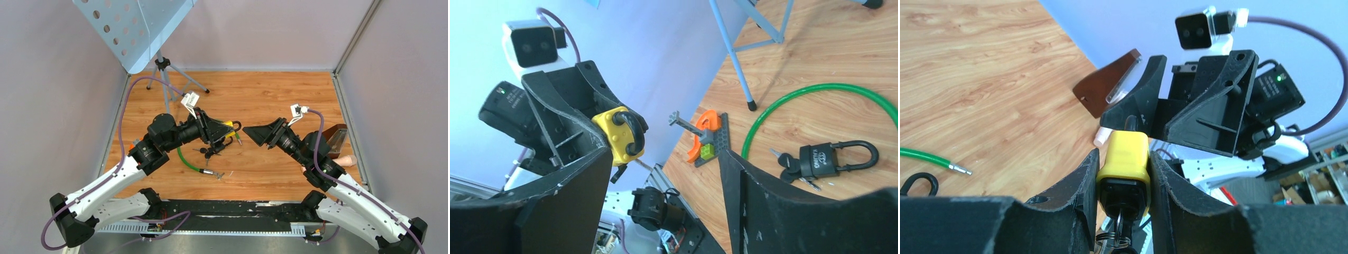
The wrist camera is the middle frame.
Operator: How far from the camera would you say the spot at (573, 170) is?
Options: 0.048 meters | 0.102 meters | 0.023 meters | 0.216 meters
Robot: 0.102 meters
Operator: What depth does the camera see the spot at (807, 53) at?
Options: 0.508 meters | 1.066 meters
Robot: 0.508 meters
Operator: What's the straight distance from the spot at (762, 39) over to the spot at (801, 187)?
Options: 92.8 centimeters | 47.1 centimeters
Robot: 47.1 centimeters
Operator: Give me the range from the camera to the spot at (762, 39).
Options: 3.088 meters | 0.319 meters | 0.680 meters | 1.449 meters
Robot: 0.680 meters
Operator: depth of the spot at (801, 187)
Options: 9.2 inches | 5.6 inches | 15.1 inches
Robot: 15.1 inches
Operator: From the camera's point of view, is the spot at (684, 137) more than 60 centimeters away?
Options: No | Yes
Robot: Yes
